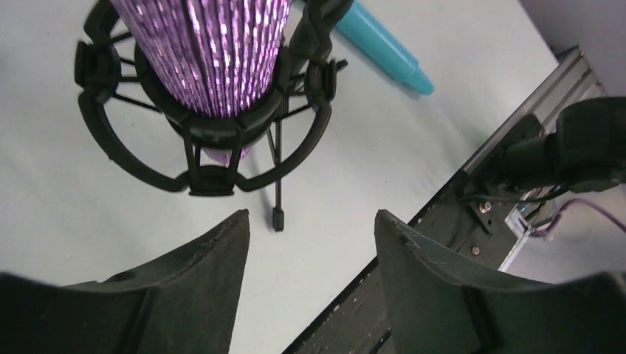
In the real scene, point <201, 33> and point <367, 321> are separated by 30.5 centimeters, point to point.
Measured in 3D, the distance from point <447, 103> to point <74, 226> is 41.5 centimeters.
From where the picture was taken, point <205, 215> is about 27.6 centimeters away.
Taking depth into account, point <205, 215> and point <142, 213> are 4.9 centimeters apart.
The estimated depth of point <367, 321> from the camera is 31.1 centimeters.
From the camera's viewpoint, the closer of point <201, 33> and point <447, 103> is point <201, 33>.
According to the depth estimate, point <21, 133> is 23.8 centimeters from the camera.
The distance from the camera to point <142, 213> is 25.8 centimeters.
